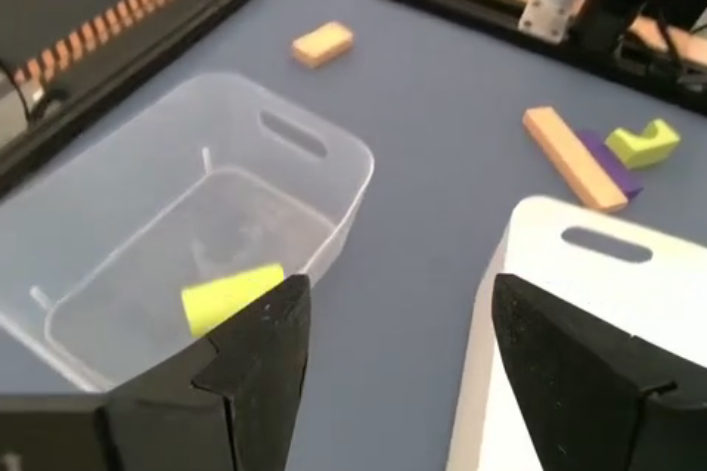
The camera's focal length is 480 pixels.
Question: If a spotlight crossed the photo starting at the left edge, would it light the purple block seen at (617, 172) before or after lighting the centre?
A. after
B. before
Answer: A

Question: If the left half of the photo were blacked out, could you still see the yellow-green block seen at (644, 148)?
A. no
B. yes
Answer: B

